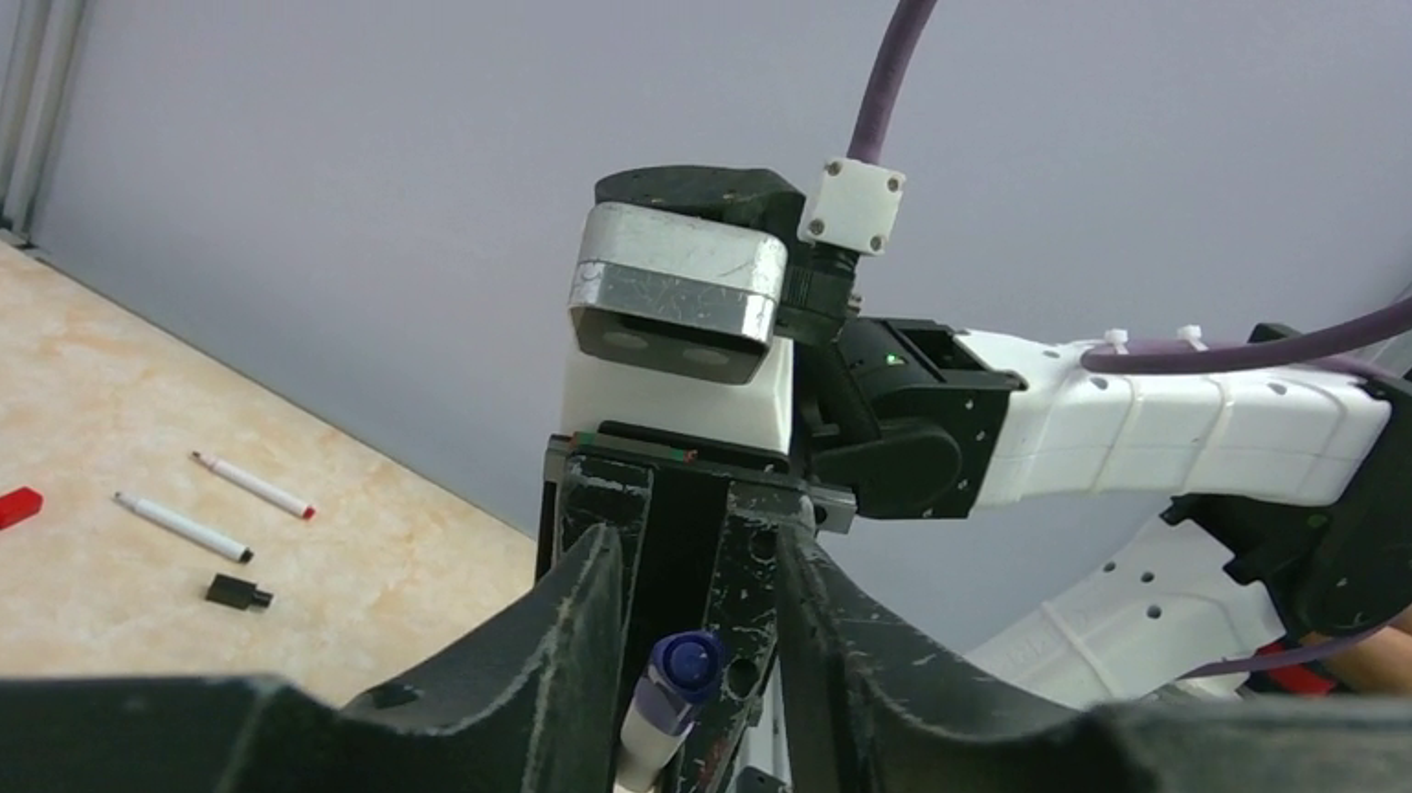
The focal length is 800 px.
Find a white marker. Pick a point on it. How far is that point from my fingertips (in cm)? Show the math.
Where the fingertips would meet: pixel (696, 544), depth ≈ 14.9 cm
White marker: pixel (140, 505), depth ≈ 47.4 cm
Forward = object depth - fingertip depth = 47.4 - 14.9 = 32.5 cm
Right of the fingertips ≈ -33.5 cm
Down from the fingertips ≈ 2.0 cm
Total distance = √(forward² + right² + down²) = √(32.5² + (-33.5)² + 2.0²) = 46.7 cm
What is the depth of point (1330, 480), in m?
0.336
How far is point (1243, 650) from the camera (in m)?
0.378
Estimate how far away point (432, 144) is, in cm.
64.0
